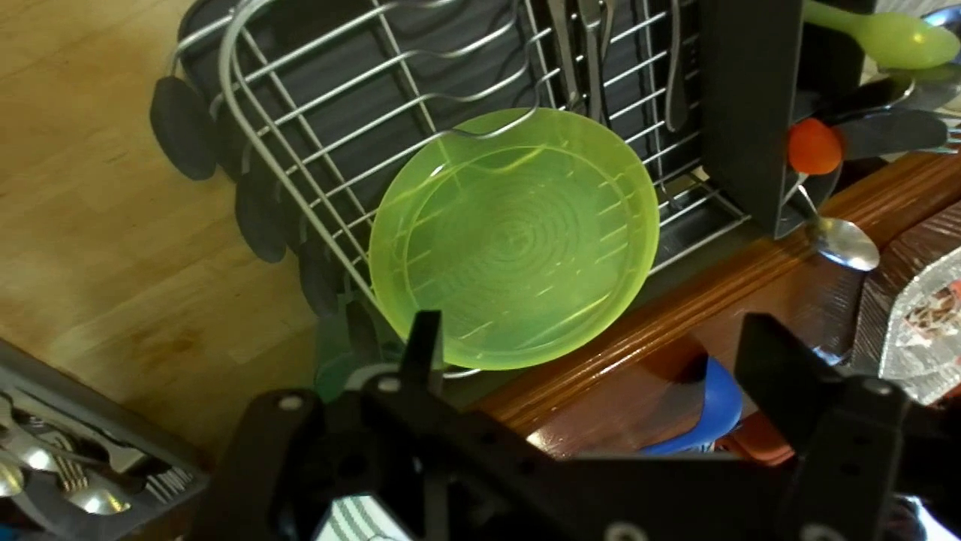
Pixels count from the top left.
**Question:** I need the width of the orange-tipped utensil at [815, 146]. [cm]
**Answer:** Around 3.7cm, I'd say.

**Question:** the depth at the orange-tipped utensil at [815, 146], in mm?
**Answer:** Close to 351mm.

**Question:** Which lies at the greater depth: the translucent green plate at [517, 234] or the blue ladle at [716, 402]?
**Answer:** The blue ladle is farther.

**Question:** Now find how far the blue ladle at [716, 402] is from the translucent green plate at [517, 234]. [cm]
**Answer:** Around 26.6cm, point to point.

